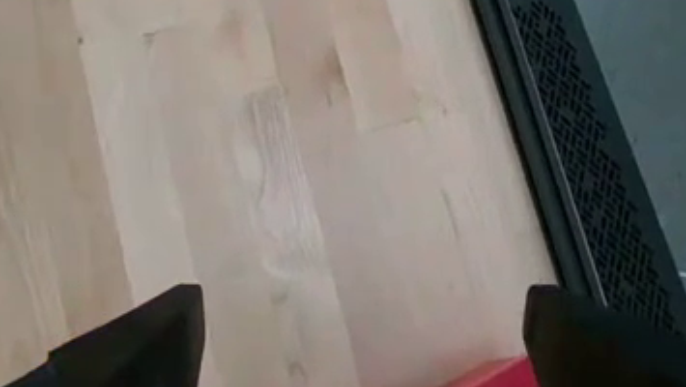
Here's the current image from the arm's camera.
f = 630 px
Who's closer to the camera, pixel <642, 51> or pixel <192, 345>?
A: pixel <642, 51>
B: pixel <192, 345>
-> B
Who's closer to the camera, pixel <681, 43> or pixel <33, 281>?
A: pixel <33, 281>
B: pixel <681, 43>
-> A
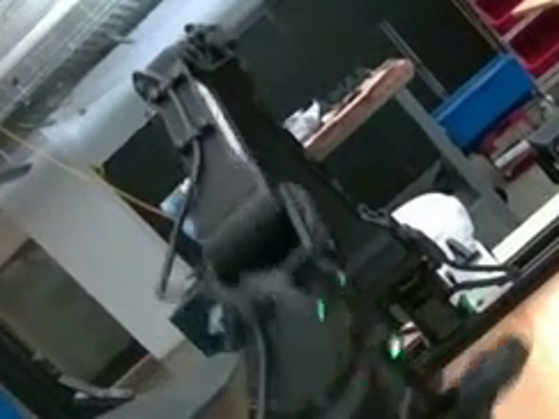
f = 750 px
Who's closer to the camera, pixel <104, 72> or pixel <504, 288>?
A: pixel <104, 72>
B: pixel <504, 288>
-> B
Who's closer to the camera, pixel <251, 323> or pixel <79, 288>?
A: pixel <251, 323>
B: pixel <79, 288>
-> A
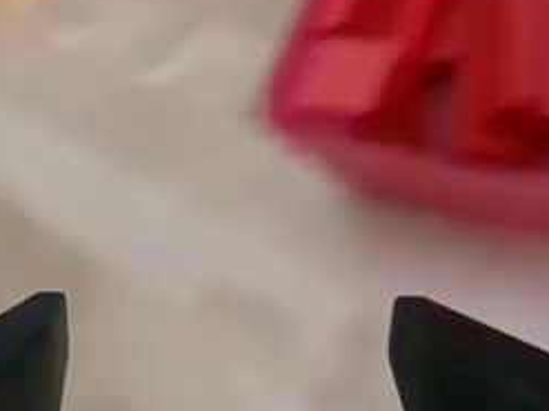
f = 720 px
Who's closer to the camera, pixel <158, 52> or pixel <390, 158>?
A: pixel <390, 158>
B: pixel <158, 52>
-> A
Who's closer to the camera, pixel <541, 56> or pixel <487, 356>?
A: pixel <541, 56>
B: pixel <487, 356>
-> B
